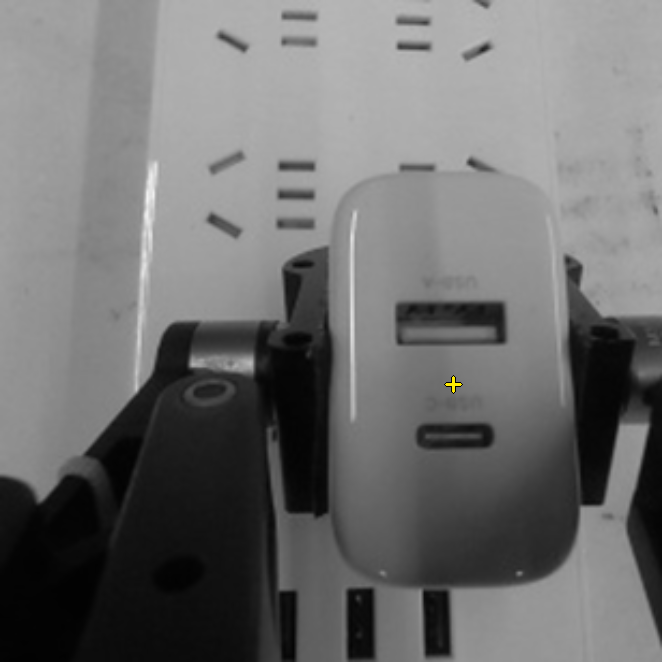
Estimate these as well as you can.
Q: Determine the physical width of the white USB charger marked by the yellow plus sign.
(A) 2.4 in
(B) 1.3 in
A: B
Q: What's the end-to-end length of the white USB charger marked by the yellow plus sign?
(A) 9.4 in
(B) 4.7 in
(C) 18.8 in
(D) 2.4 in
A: D
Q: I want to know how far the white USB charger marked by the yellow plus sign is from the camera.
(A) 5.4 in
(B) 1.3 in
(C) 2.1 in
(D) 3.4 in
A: D
